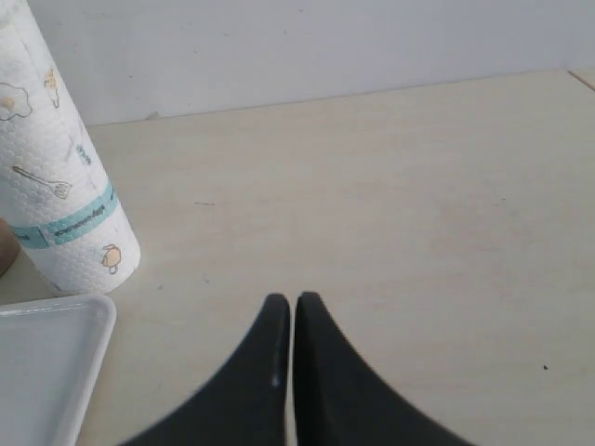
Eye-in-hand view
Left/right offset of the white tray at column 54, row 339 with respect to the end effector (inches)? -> 7.3 inches to the left
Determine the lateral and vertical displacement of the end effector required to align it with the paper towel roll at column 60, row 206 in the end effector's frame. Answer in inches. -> 6.7 inches to the left / 1.9 inches down
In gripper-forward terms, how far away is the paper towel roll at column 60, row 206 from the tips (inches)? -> roughly 8.6 inches
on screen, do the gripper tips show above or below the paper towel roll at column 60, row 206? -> below
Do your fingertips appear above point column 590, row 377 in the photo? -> yes
